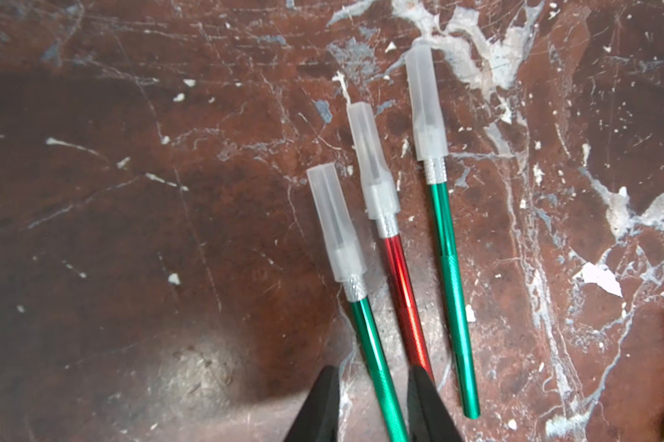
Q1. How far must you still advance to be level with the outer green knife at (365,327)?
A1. 2.6cm

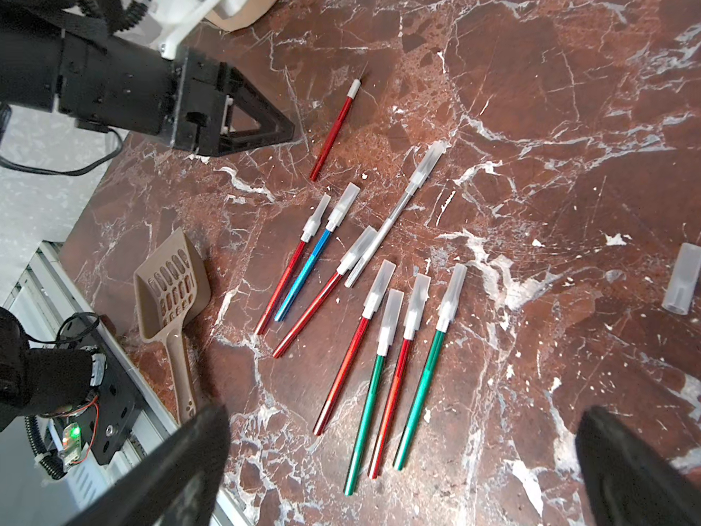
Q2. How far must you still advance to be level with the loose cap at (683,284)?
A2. 11.4cm

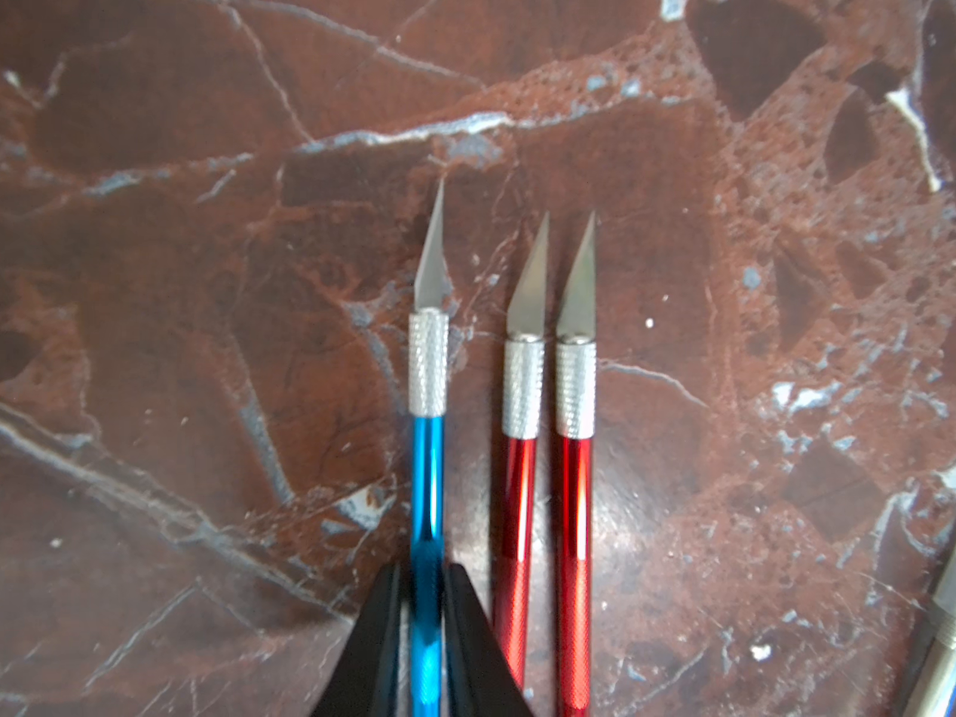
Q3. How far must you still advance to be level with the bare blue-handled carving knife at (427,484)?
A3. 0.6cm

